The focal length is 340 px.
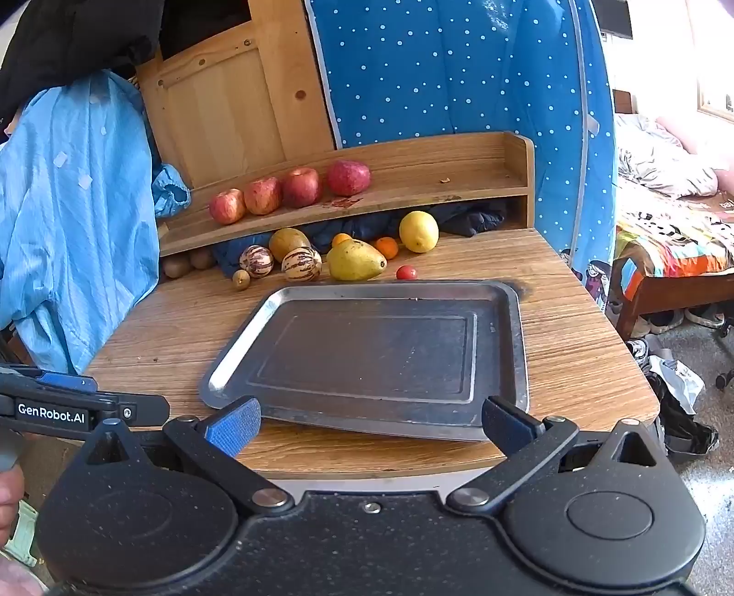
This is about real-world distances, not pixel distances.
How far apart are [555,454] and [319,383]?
260mm

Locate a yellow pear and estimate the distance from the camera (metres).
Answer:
(353, 262), 0.406 metres

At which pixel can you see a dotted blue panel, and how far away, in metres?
[459, 83], 0.449 metres

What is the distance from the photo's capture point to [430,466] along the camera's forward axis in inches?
8.89

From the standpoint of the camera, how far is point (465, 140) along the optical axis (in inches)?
19.76

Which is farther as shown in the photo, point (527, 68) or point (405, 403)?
point (527, 68)

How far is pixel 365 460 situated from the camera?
0.788 feet

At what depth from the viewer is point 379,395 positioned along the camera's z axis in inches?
11.33

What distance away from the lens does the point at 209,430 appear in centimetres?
8.7

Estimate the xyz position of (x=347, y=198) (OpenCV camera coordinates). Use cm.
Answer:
(-3.7, -18.4, 51.9)

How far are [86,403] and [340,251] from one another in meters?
0.336

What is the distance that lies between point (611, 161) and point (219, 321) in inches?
25.88

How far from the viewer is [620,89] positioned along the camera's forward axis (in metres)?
1.627

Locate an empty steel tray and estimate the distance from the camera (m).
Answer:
[514,349], 0.281 m

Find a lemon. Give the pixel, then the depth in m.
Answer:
(419, 232), 0.444 m

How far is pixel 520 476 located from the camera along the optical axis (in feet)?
0.204

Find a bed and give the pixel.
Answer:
[675,248]

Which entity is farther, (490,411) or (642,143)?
(642,143)

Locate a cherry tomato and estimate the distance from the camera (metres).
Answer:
[406,273], 0.410 metres

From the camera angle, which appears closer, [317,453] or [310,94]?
[317,453]

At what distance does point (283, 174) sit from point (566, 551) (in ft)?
1.992

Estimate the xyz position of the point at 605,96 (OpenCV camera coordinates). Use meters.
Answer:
(0.375, -0.351, 0.366)

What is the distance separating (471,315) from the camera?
345mm
